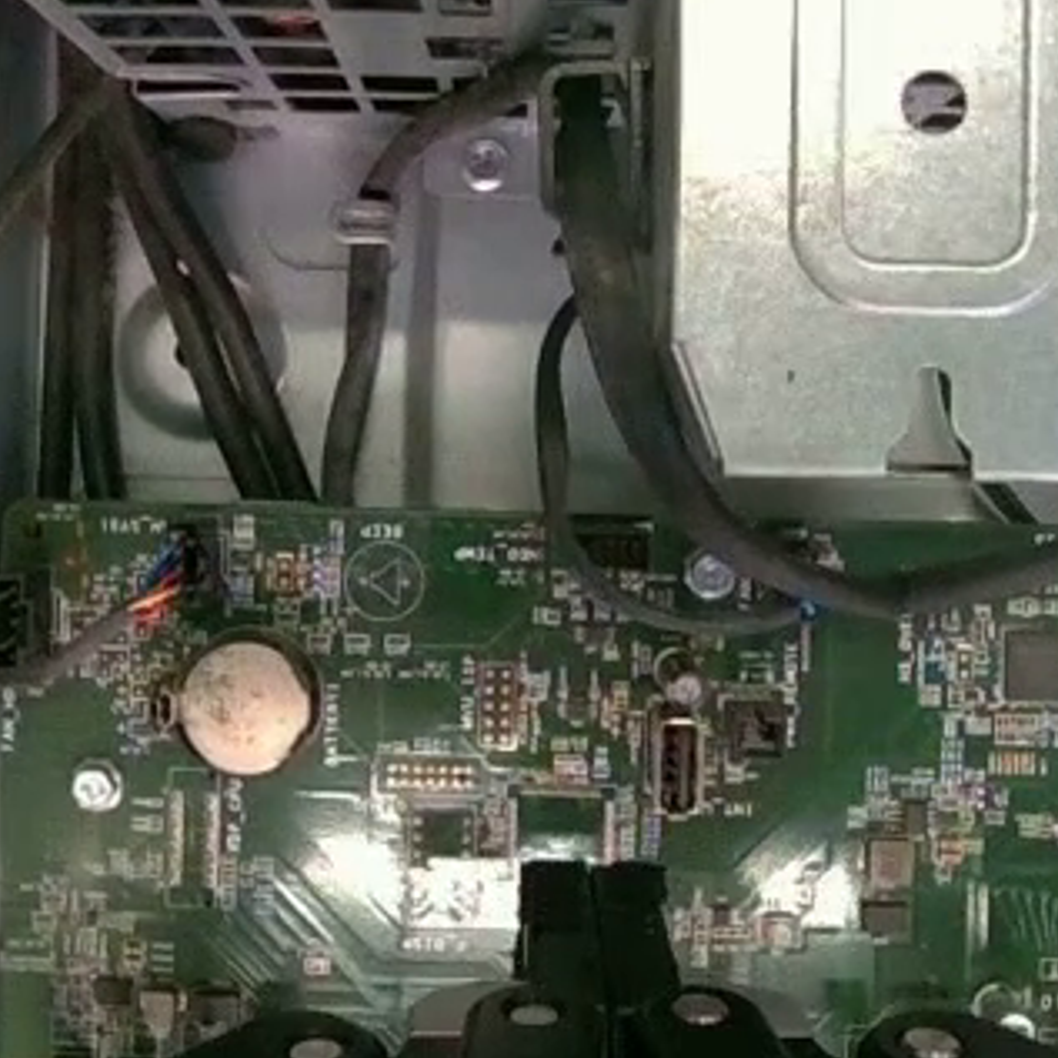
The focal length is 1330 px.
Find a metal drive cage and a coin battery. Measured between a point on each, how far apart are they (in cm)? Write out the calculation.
Metal drive cage: at (919, 91), depth ~ 12.5 cm
Coin battery: at (251, 699), depth ~ 19.9 cm
Offset across the image ~ 10.7 cm
Depth offset = 19.9 - 12.5 = 7.4 cm
Straight-line distance = sqrt(offset across the image**2 + depth offset**2) = sqrt(10.7**2 + 7.4**2) = 13.0 cm
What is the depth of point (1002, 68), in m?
0.124
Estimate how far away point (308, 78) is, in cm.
19.0
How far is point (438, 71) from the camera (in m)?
0.187
